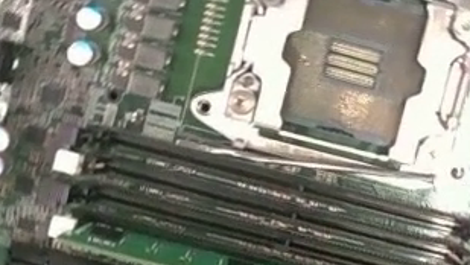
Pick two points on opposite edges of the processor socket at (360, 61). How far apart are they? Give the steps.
Physical size ≈ 8.3 cm
Endpoints: (238, 31), (467, 88)
Apparent size = √((467 - 238)² + (88 - 31)²) = 236 px
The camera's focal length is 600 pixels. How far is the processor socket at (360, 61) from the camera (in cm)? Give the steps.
Depth = focal length × physical size / apparent size = 600 × 8.3 / 236 = 21.1 cm
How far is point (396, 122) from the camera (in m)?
0.213
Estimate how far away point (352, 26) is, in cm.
21.2
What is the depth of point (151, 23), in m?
0.206
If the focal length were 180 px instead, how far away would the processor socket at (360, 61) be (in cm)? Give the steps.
Depth = focal length × physical size / apparent size = 180 × 8.3 / 236 = 6.3 cm
